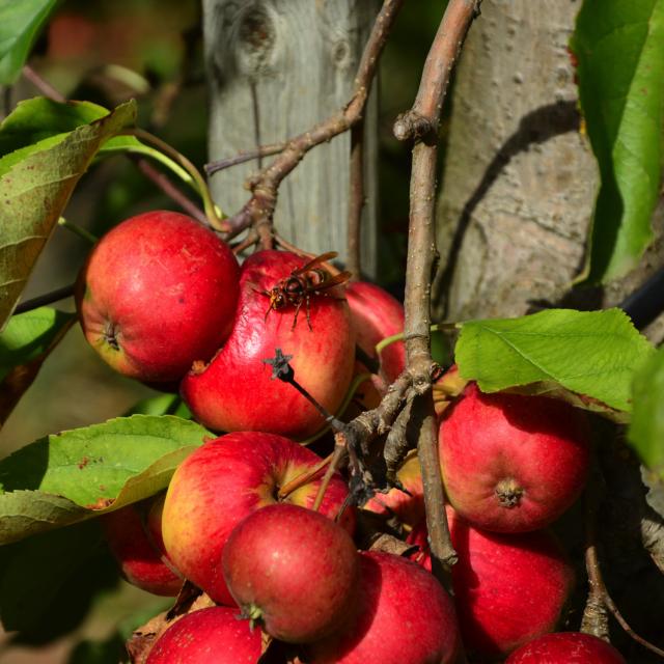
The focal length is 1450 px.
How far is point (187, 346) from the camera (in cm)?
51.2
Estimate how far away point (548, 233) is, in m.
0.652
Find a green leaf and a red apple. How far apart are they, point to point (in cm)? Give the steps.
Green leaf: at (557, 355), depth: about 47.7 cm
Red apple: at (233, 498), depth: about 47.0 cm
Offset across the image: about 11.6 cm
Depth offset = 47.7 - 47.0 = 0.7 cm
Straight-line distance = sqrt(offset across the image^2 + depth offset^2) = sqrt(11.6^2 + 0.7^2) = 11.6 cm
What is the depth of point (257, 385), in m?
0.508
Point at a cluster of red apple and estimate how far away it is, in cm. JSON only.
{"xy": [265, 487], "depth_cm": 47.3}
